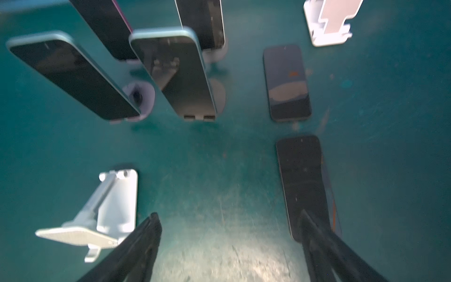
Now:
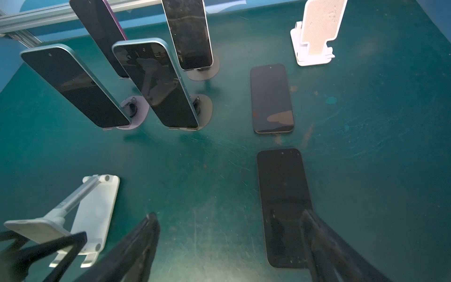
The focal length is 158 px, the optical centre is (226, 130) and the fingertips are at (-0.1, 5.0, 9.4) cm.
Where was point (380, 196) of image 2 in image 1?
[390, 176]
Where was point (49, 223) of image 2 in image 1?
[84, 228]
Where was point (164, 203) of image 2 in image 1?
[188, 193]
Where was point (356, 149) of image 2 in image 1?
[370, 133]
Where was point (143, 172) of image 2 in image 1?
[161, 165]
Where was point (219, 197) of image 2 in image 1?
[242, 184]
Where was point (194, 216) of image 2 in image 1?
[219, 203]
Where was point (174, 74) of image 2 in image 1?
[199, 66]
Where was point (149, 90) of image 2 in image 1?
[167, 83]
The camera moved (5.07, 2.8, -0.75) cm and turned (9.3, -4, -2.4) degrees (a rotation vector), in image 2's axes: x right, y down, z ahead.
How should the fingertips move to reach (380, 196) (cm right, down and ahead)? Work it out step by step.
In image 1: (390, 176)
Lens distortion: small
Corrected for the turn = (390, 176) rotated by (-9.3, 4, 2.4) degrees = (425, 219)
Shift in x = 425 - 380 = 45 px
Pixels from centre = 425 - 226 = 199 px
Depth = (focal length * move right - pixels from centre * move ahead) / shift = (158 * 5.07 - 199 * (-0.75)) / 45 = (801.06 - (-149.25)) / 45 = 950.31 / 45 = 21.1 cm
Right of the camera: about 20.5 cm
Down from the camera: about 8.4 cm
From the fingertips = (right, down, depth) - fingertips = (20.5, 8.4, 21.1) - (-0.1, 5.0, 9.4) = (20.6, 3.4, 11.7) cm
Between the fingers? no
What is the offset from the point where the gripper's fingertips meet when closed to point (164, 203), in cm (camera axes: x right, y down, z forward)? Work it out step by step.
In image 1: (188, 193)
Lens distortion: small
Corrected for the turn = (188, 193) rotated by (-9.3, 4, 2.4) degrees = (194, 222)
Shift in x = 194 - 164 = 30 px
Pixels from centre = 194 - 226 = -32 px
Depth = (focal length * move right - pixels from centre * move ahead) / shift = (158 * 5.07 - (-32) * (-0.75)) / 30 = (801.06 - 24) / 30 = 777.06 / 30 = 25.9 cm
Right of the camera: about -10.3 cm
Down from the camera: about 11.2 cm
From the fingertips = (right, down, depth) - fingertips = (-10.3, 11.2, 25.9) - (-0.1, 5.0, 9.4) = (-10.2, 6.2, 16.5) cm
Between the fingers? no
